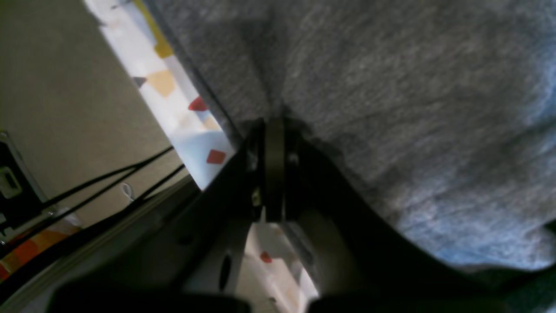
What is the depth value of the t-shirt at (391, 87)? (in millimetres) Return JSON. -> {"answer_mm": 93}
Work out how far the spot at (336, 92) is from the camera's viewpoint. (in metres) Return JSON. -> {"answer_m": 0.097}
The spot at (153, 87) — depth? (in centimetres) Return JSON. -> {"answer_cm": 11.1}
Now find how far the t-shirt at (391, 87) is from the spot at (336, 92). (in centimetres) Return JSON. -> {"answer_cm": 2.1}
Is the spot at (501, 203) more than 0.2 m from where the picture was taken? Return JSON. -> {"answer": false}
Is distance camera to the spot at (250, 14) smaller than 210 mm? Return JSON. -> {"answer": true}
